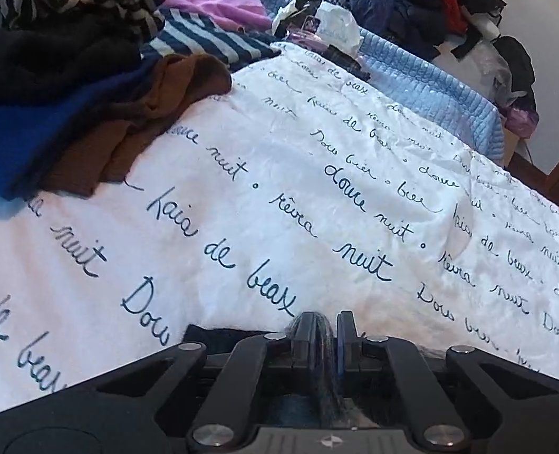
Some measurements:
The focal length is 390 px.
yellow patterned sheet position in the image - No yellow patterned sheet visible
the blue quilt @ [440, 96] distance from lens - 72.2 cm
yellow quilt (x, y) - Not found
